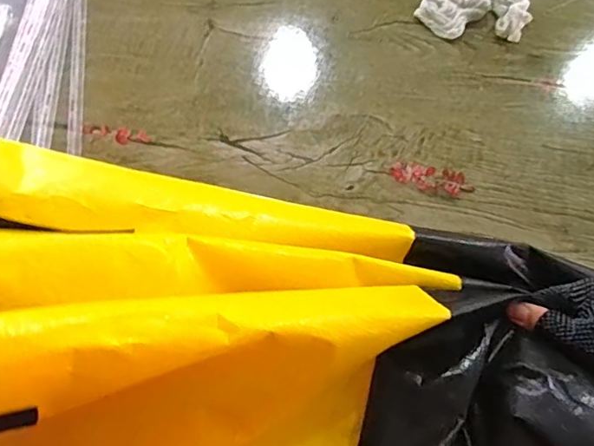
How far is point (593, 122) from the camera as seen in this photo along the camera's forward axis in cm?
51.2

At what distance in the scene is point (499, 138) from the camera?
50.3 cm

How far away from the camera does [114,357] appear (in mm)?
275

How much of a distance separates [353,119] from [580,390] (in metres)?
0.29

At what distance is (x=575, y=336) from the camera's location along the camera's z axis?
38.3 cm

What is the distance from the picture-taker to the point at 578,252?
0.47 meters

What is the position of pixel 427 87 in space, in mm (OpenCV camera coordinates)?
(127, -133, 517)

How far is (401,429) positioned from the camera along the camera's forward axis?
376mm

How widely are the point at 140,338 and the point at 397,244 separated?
22.0 cm

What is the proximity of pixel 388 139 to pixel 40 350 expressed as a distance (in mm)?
350

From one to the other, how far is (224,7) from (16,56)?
211mm

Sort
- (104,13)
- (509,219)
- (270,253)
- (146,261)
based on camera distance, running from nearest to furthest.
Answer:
1. (146,261)
2. (270,253)
3. (509,219)
4. (104,13)

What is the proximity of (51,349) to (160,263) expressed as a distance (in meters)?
0.09

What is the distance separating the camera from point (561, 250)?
0.47 m

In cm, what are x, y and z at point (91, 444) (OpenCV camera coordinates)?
(-13.6, 14.7, 34.6)

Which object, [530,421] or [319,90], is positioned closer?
[530,421]

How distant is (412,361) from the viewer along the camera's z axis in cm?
39.5

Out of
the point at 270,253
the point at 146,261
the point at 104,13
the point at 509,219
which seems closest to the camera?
the point at 146,261

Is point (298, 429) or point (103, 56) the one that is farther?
point (103, 56)

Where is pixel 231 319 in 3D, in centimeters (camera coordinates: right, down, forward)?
(-3.6, 5.4, 29.3)

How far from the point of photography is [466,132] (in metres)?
0.50

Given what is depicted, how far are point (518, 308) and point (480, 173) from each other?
13.4 centimetres
